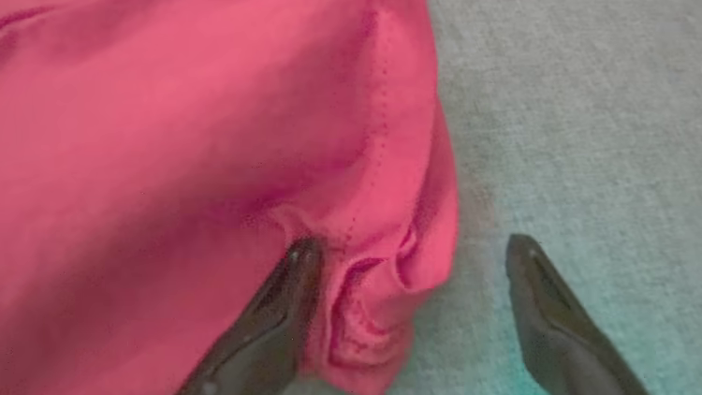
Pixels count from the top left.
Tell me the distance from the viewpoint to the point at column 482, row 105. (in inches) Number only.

5.1

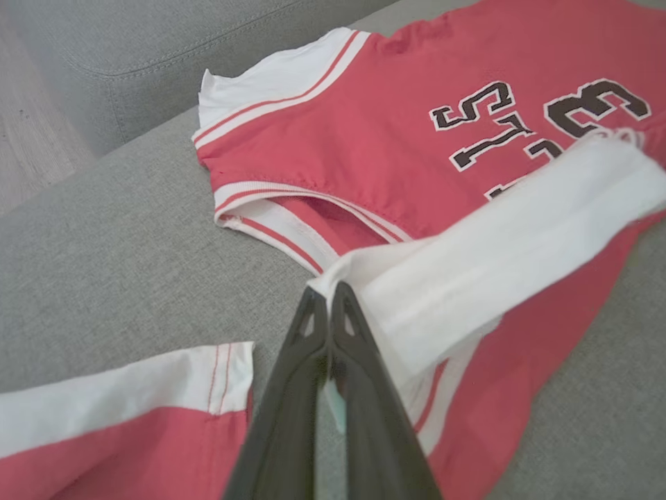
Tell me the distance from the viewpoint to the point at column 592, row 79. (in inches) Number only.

9.5

